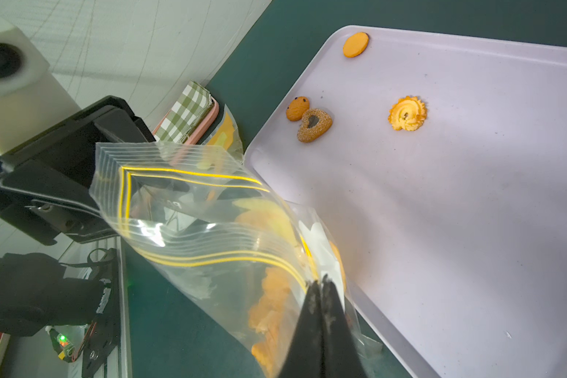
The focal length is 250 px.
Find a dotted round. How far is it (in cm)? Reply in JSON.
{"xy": [297, 107], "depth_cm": 38.1}
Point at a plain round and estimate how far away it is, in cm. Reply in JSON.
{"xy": [356, 44], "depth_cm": 37.9}
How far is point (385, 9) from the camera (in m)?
0.395
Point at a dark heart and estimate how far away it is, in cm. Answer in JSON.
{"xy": [312, 123], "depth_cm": 34.7}
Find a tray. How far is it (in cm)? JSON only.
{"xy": [529, 209], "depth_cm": 18.6}
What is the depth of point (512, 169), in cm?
20.3
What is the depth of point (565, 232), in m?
0.170
